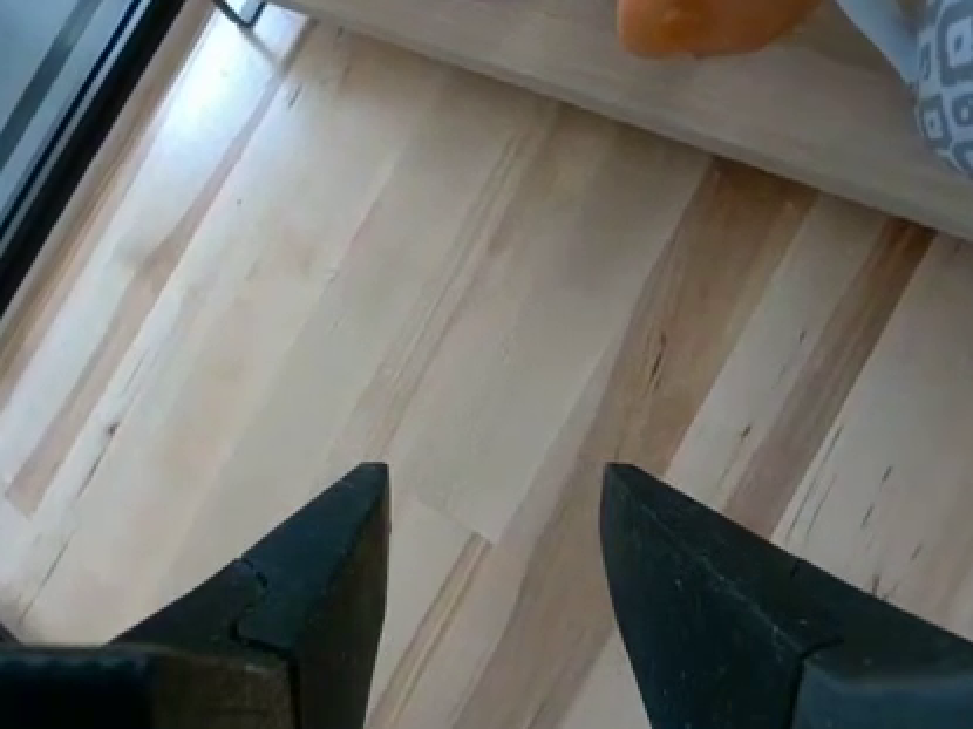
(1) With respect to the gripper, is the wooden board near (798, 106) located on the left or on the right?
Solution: Right
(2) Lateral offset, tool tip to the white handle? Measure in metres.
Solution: Right by 0.110 metres
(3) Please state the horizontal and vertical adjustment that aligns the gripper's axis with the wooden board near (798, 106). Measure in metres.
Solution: Right by 0.118 metres; up by 0.051 metres
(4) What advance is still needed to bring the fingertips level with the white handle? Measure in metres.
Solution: 0.138 metres
